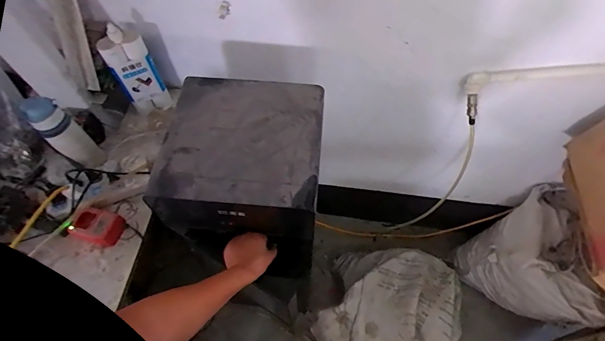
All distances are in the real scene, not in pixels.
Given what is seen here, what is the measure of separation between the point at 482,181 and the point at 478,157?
0.127 meters

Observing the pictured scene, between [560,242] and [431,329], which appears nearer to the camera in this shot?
[560,242]

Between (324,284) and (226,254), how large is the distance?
95.9 cm

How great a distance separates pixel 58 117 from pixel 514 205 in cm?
143.8

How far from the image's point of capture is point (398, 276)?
135.5 centimetres

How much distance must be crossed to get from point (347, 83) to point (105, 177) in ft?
2.091

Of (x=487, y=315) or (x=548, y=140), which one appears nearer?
(x=548, y=140)

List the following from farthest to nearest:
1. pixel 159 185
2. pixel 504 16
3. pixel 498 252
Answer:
pixel 498 252, pixel 504 16, pixel 159 185

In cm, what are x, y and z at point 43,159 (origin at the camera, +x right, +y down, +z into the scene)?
(-64.6, -2.8, 88.8)

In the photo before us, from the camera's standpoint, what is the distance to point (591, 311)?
1.020 m

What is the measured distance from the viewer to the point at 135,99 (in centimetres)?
95.8

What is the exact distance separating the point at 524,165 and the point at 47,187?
1.371 metres

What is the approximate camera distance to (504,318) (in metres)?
1.409

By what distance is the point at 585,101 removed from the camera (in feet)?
3.271

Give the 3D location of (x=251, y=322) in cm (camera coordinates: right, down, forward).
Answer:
(-20.0, 59.7, 140.3)

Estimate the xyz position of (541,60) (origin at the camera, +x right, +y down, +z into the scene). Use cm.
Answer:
(52.6, -24.2, 78.4)

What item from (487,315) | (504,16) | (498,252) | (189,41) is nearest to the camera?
(504,16)

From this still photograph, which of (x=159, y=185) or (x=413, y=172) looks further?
(x=413, y=172)

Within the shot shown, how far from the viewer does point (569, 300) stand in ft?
3.456

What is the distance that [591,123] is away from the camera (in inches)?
35.16

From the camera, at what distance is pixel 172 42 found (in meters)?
0.919

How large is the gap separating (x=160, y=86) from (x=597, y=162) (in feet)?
3.502

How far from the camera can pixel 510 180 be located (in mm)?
1245
